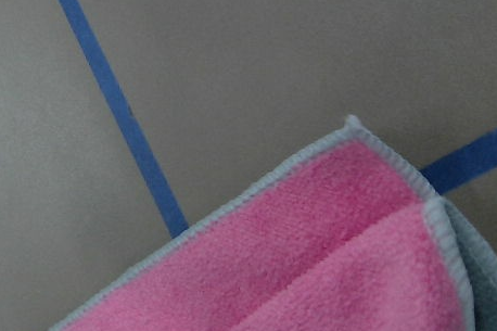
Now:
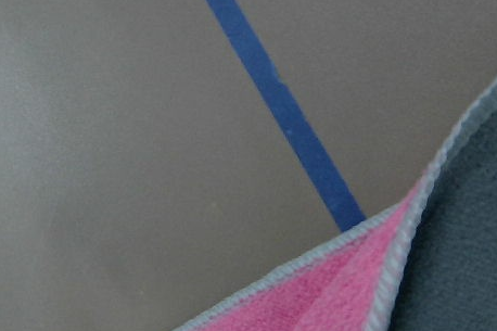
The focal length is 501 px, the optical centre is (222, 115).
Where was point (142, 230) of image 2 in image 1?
[41, 239]
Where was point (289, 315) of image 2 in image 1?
[139, 307]
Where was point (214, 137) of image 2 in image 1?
[90, 162]
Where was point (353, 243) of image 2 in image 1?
[181, 248]
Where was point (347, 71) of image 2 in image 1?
[179, 109]
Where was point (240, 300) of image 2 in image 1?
[106, 295]
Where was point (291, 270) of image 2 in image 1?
[140, 271]
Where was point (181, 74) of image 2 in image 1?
[68, 110]
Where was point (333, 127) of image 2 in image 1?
[170, 154]
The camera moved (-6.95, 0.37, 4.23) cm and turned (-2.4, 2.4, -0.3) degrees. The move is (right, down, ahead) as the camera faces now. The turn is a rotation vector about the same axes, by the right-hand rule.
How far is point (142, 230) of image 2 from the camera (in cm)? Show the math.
In image 1: (41, 239)
Lens distortion: small
With the camera's turn undone = (41, 239) rotated by (2.4, -2.4, 0.3) degrees = (18, 218)
Disparity in x = 18 - 142 = -124 px
Pixels from centre = 18 - 222 = -204 px
Depth = (focal length * move right - pixels from centre * move ahead) / disparity = (501 * (-6.95) - (-204) * 4.23) / (-124) = (-3481.95 - (-862.92)) / (-124) = -2619.03 / (-124) = 21.1 cm
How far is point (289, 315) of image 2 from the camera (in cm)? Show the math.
In image 1: (139, 307)
Lens distortion: small
With the camera's turn undone = (139, 307) rotated by (2.4, -2.4, 0.3) degrees = (118, 284)
Disparity in x = 118 - 289 = -171 px
Pixels from centre = 118 - 222 = -104 px
Depth = (focal length * move right - pixels from centre * move ahead) / disparity = (501 * (-6.95) - (-104) * 4.23) / (-171) = (-3481.95 - (-439.92)) / (-171) = -3042.03 / (-171) = 17.8 cm
